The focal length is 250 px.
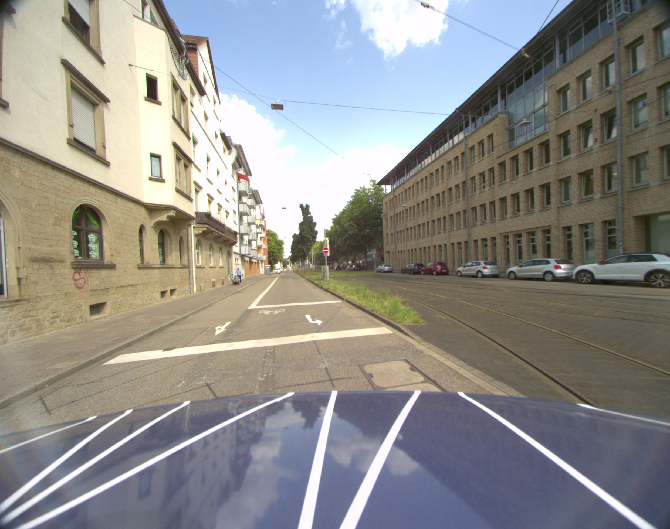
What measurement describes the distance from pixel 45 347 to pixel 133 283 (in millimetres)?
4808

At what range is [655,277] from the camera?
10518 mm

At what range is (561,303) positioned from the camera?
8302 mm

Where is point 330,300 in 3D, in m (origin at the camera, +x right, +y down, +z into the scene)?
(-0.22, 1.74, 11.70)

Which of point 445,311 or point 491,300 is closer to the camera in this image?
point 445,311

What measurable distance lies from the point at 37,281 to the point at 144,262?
5.05 metres

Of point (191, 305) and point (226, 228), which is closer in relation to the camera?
point (191, 305)

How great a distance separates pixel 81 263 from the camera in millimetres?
7822

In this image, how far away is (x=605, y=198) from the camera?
1561cm

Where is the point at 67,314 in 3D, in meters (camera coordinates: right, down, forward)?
(-7.57, 1.42, 6.93)

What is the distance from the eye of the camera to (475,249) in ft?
87.8

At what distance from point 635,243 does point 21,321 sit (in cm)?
2664

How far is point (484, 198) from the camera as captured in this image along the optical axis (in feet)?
82.5

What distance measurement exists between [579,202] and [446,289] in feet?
41.2

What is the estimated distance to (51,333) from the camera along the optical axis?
644 cm

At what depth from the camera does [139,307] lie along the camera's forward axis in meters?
10.3

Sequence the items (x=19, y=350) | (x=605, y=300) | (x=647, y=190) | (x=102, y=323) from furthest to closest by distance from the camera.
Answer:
(x=647, y=190)
(x=605, y=300)
(x=102, y=323)
(x=19, y=350)

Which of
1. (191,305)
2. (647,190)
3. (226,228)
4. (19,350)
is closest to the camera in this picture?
(19,350)

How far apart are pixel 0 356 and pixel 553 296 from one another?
53.4ft

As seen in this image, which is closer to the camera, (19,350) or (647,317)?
(19,350)

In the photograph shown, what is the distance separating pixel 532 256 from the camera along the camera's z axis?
68.2 ft

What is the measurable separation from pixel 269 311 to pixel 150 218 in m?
7.43

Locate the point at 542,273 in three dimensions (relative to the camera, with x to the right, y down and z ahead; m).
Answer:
(12.93, 0.55, 15.29)
